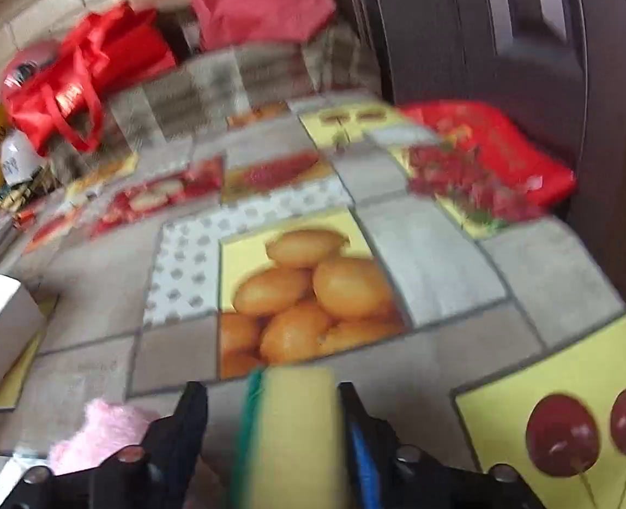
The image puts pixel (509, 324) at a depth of 14.3cm.
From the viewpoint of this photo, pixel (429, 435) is 11.3cm away.
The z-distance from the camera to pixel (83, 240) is 30.9cm.
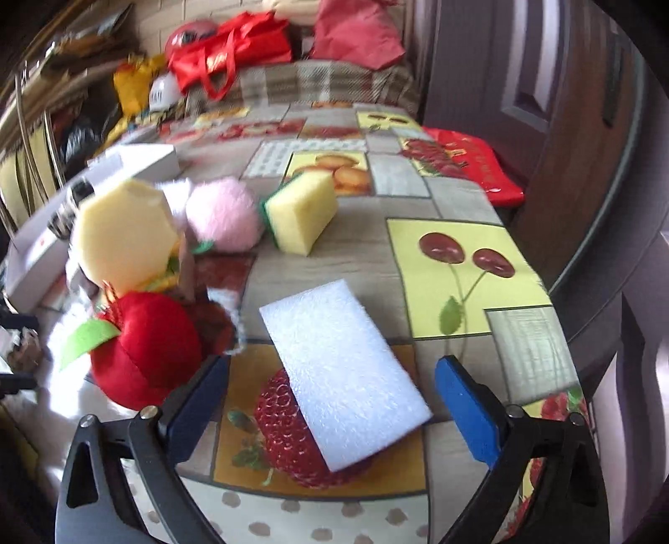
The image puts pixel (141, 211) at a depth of 10.4cm.
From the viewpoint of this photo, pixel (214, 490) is 8.5cm away.
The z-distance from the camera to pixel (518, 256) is 18.6cm.
